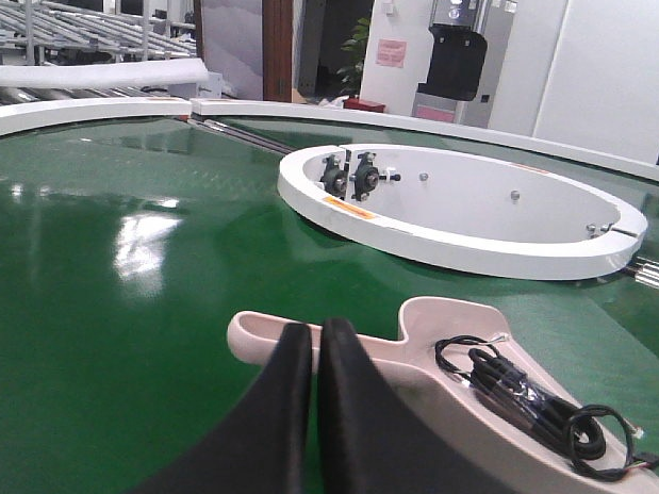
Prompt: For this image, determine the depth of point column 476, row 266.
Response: 62.6 centimetres.

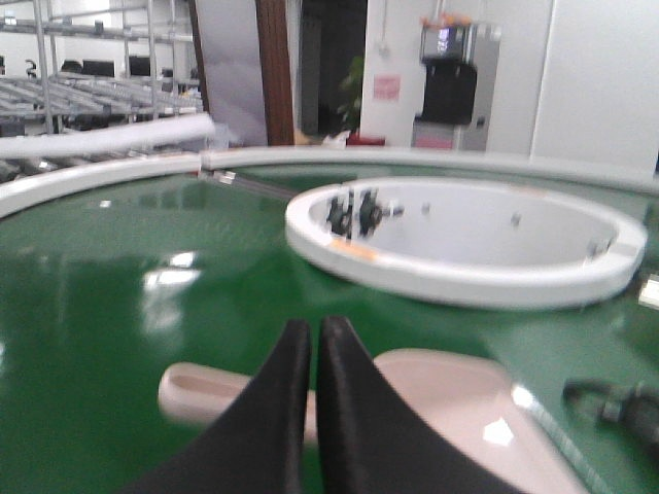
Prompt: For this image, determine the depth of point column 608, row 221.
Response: 90.5 centimetres.

